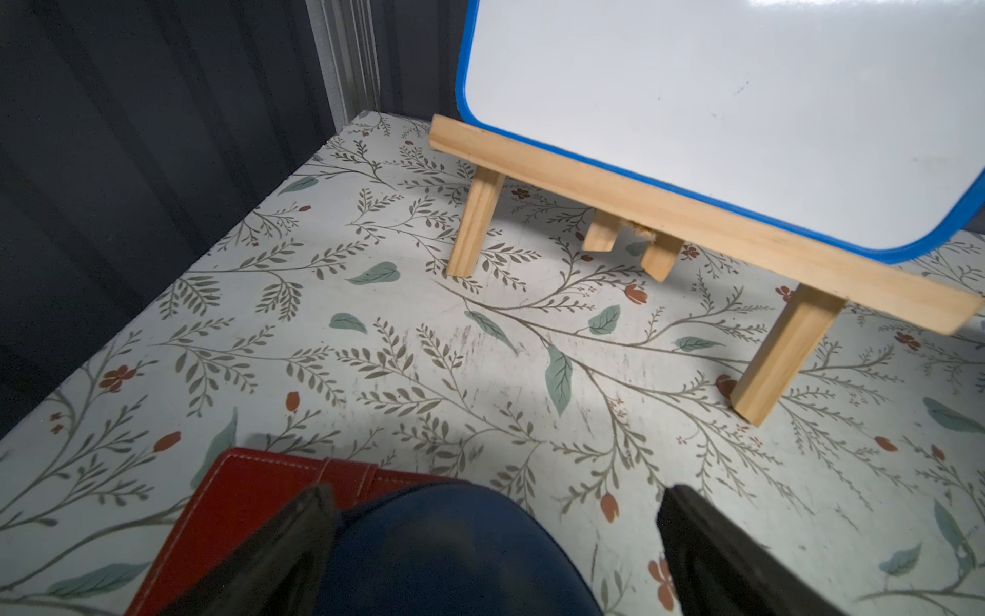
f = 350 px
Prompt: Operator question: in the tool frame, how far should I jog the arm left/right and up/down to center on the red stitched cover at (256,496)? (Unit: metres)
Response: 0.088 m left, 0.029 m down

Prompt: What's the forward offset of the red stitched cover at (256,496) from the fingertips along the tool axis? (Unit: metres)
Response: 0.023 m

